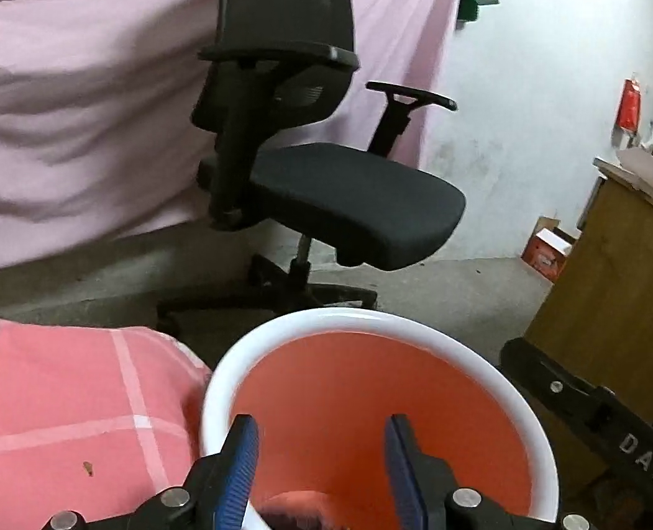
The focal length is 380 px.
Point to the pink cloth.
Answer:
(53, 407)

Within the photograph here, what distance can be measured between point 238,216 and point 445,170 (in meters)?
1.077

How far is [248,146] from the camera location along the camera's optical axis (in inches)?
20.03

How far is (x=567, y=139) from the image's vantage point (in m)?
1.768

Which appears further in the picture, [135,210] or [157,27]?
[135,210]

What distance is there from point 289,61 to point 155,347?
356 millimetres

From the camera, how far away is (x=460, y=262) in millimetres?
1787

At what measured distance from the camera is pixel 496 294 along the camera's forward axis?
5.272ft

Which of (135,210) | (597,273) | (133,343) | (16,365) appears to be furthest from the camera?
(135,210)

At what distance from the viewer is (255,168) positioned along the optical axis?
2.025 ft

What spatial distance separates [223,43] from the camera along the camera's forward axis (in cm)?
51.4

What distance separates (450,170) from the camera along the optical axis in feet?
4.711

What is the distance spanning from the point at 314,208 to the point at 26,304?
88.9cm

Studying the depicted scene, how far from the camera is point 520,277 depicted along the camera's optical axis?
1.888 m

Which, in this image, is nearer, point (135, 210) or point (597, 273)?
point (597, 273)

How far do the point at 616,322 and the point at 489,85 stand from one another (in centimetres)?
106.3

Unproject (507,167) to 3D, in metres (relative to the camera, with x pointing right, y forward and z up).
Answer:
(0.841, 1.621, 0.484)

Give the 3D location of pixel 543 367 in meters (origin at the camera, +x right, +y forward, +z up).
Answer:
(0.095, 0.143, -0.041)
